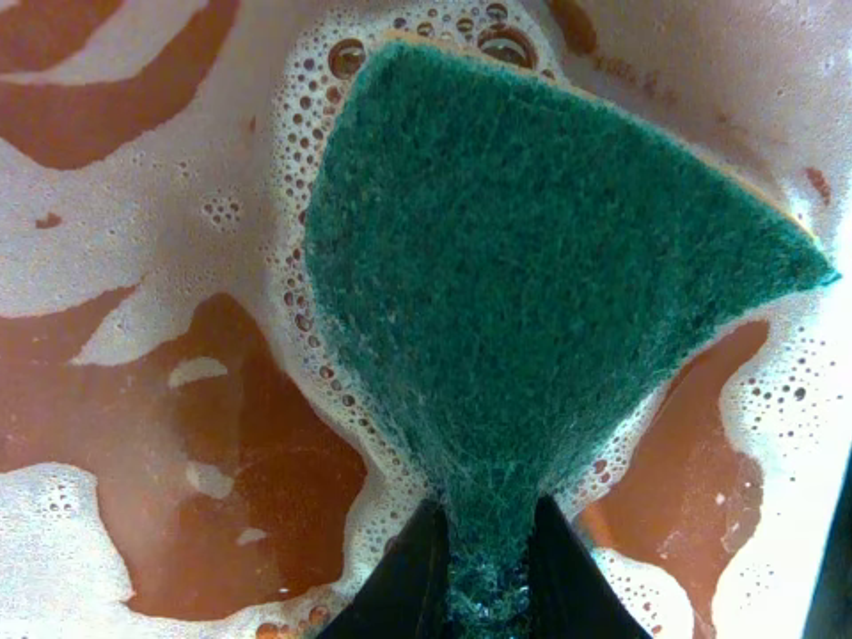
offset fingertips→the green sponge at pixel (x=536, y=267), gripper frame, all three axes
Measure in m. 0.008 m to the right; 0.043 m up; 0.005 m forward
